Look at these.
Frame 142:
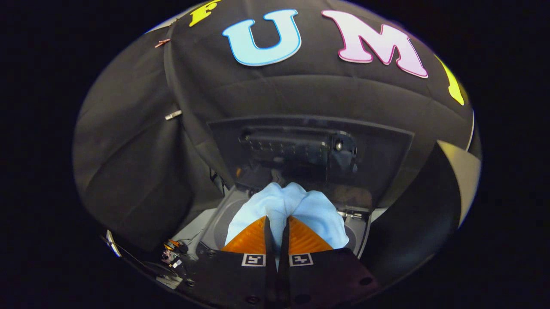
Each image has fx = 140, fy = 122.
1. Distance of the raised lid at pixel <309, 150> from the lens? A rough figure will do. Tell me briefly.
It's about 18cm away.
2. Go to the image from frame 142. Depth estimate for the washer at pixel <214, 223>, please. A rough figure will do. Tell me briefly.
Its depth is about 28cm.
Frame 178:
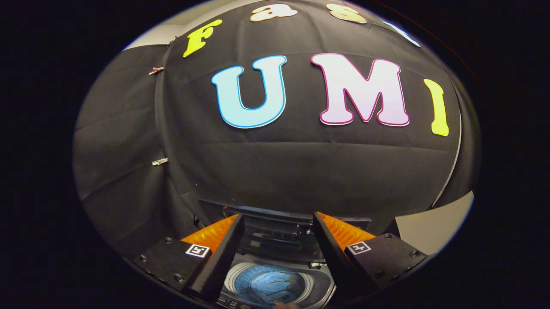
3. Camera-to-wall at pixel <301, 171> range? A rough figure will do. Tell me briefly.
About 51cm.
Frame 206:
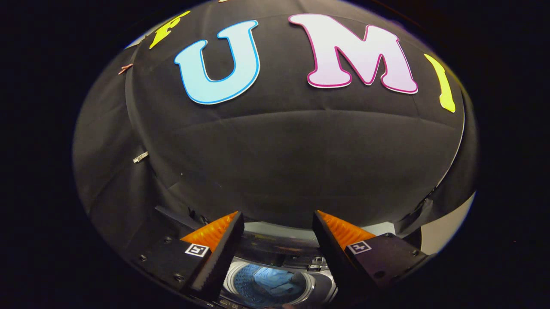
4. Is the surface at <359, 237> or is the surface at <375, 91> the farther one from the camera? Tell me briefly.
The surface at <375, 91> is the more distant one.
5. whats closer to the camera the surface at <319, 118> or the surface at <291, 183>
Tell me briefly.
It looks like the surface at <319, 118> is nearer.
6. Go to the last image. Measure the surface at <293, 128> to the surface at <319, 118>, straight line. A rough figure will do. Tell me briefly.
The distance is about 8cm.
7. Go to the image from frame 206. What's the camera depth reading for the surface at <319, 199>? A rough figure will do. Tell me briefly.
51cm or so.
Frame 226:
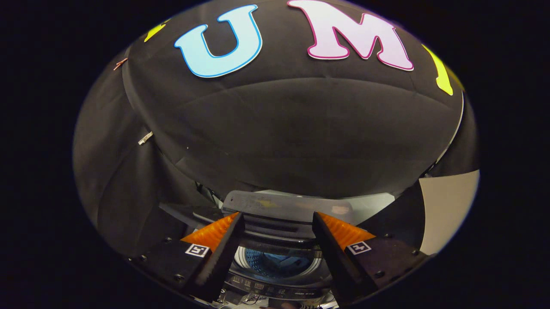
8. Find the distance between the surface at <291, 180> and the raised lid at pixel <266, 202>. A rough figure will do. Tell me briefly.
Just about 40cm.
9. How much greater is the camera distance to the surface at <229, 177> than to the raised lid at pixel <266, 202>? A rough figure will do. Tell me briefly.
Looks like 47cm.
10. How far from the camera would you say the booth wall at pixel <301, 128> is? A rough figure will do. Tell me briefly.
The camera is 46cm from the booth wall at pixel <301, 128>.
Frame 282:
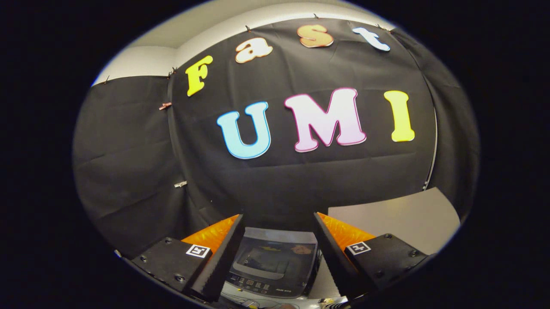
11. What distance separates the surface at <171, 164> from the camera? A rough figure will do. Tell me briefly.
I'd say 82cm.
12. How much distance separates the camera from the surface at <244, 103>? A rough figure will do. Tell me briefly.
Looks like 67cm.
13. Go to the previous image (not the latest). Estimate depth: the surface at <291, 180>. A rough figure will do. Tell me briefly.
Roughly 71cm from the viewpoint.
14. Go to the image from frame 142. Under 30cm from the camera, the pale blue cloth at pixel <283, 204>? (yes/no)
Yes
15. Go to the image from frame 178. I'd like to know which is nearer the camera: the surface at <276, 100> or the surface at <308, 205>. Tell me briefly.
Closer: the surface at <276, 100>
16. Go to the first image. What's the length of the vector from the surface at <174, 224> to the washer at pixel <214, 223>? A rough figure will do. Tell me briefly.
Somewhere around 83cm.
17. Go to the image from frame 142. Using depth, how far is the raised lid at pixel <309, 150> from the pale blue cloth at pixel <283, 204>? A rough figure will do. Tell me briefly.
It comes to 9cm.
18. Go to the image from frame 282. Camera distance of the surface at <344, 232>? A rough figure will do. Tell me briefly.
10cm from the camera.
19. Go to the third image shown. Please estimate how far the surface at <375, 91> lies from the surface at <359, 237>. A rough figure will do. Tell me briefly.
Around 38cm.
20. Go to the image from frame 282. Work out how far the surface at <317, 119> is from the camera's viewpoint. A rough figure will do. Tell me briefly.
59cm or so.
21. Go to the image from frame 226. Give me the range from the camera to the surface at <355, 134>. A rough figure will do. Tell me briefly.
Roughly 42cm.
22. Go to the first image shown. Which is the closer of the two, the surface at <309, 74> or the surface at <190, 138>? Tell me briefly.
The surface at <309, 74>, by the look of it.
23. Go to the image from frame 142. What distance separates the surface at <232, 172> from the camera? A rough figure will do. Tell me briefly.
Estimated at 32cm.
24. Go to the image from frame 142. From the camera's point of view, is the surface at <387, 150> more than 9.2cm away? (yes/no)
Yes
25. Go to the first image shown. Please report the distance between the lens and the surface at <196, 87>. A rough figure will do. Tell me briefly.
53cm or so.
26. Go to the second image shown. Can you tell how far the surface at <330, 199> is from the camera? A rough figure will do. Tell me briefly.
I'd estimate 52cm.
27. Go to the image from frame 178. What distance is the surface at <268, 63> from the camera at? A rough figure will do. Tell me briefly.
Roughly 39cm from the viewpoint.
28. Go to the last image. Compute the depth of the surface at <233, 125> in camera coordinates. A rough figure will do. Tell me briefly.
Close to 72cm.
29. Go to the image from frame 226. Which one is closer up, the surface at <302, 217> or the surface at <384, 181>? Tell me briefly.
The closer one is the surface at <302, 217>.
